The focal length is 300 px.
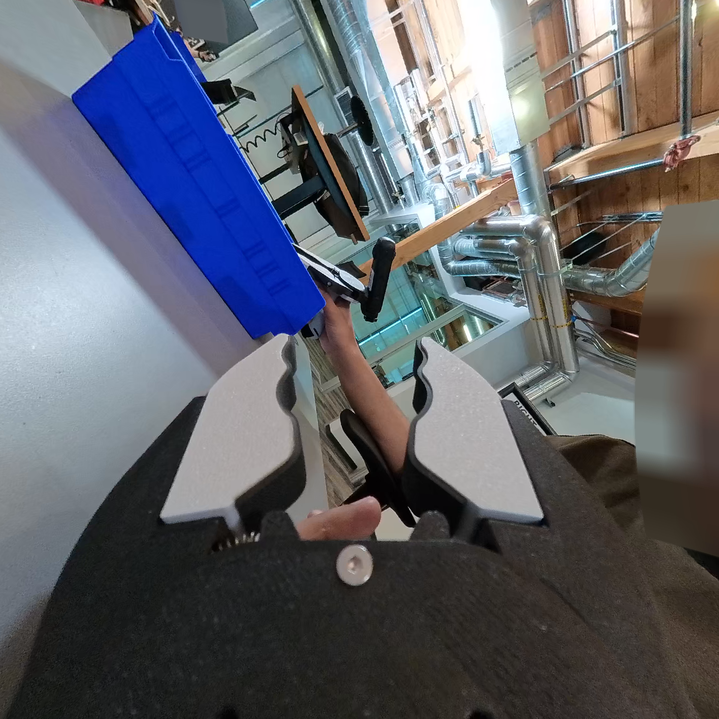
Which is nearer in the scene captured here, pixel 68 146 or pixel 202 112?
pixel 68 146

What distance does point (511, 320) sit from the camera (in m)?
3.433

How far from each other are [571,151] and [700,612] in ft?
12.368

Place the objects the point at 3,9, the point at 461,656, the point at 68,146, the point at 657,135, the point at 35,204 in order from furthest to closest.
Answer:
1. the point at 657,135
2. the point at 3,9
3. the point at 68,146
4. the point at 35,204
5. the point at 461,656

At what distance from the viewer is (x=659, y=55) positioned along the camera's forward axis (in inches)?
78.39

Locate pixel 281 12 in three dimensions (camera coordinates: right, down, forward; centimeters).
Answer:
(-129.2, -571.2, 496.6)

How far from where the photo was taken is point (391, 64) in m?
3.846

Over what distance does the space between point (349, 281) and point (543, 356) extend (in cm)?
339.6

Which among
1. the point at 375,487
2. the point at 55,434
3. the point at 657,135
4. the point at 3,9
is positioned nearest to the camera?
the point at 55,434

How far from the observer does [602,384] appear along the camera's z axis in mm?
2941

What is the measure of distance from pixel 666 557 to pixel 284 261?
1.479 feet

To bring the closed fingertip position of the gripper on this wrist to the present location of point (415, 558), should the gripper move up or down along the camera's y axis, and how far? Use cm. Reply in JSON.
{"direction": "down", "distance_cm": 4.3}

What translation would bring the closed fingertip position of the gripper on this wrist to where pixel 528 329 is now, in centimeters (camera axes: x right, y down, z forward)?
(188.7, -32.3, 321.9)

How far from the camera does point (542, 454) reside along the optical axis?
74 millimetres

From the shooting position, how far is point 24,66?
225 millimetres

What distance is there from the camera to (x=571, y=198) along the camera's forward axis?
298.4 cm

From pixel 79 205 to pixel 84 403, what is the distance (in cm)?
15.3

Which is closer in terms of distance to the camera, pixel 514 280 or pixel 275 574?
pixel 275 574

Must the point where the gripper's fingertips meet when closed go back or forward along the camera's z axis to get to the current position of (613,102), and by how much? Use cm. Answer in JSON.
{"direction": "forward", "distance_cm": 221.3}

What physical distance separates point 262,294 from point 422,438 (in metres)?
0.317

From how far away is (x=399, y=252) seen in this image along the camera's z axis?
2957mm

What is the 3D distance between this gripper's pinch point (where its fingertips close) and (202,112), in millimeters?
289

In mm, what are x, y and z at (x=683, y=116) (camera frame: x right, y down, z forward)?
(1685, -1263, 1566)

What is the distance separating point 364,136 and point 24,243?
3.528 m

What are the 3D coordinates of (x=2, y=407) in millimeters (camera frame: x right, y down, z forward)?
(-116, 16, 98)

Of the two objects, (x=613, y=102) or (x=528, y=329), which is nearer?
(x=613, y=102)

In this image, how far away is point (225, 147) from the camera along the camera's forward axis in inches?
11.31
